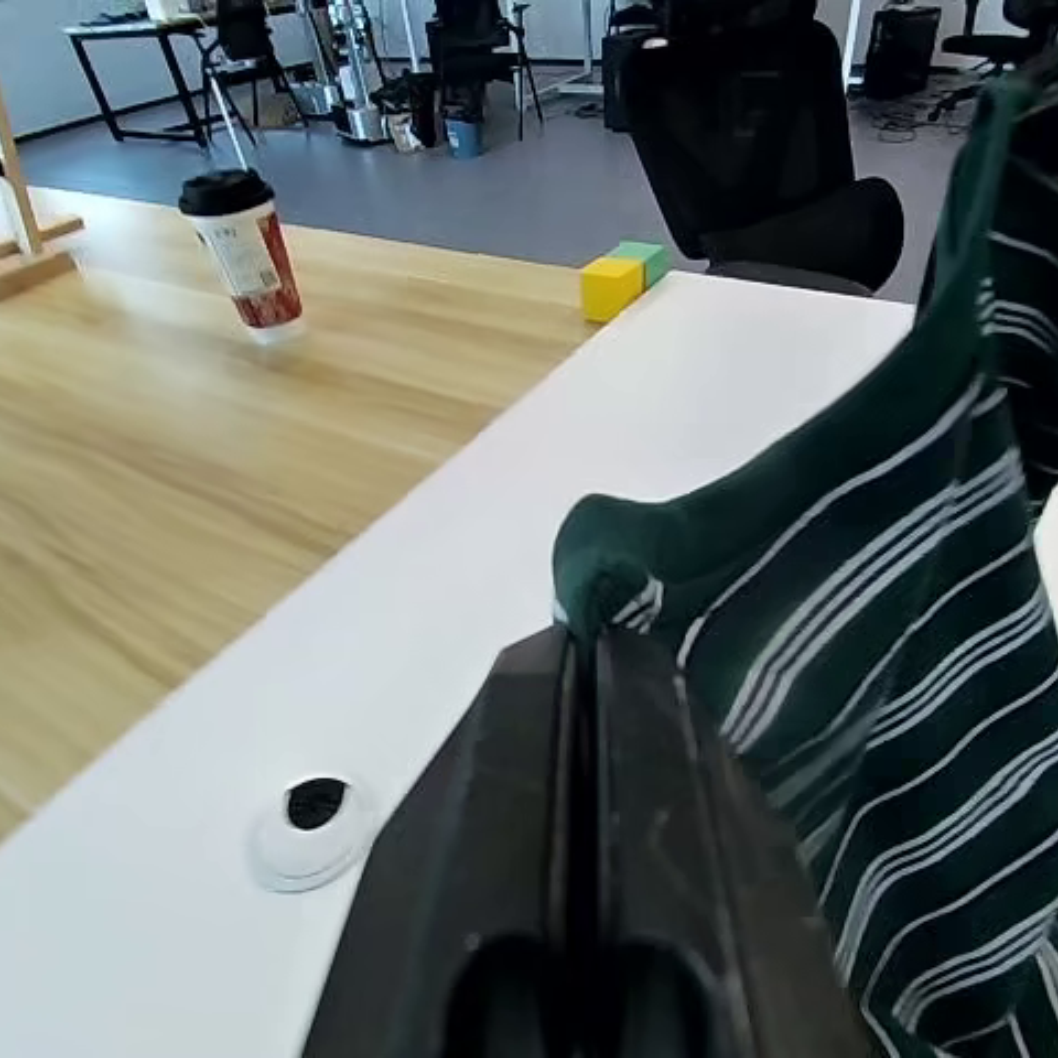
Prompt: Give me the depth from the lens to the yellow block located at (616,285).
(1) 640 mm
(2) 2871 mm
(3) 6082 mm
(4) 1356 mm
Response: (1) 640 mm

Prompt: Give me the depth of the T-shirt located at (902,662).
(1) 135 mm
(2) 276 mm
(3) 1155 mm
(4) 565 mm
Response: (1) 135 mm

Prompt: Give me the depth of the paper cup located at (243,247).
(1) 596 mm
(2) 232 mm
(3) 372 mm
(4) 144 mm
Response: (1) 596 mm

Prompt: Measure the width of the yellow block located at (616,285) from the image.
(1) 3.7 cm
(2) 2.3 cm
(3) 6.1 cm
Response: (3) 6.1 cm

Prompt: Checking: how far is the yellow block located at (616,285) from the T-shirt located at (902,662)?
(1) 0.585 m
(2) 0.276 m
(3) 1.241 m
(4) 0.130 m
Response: (1) 0.585 m

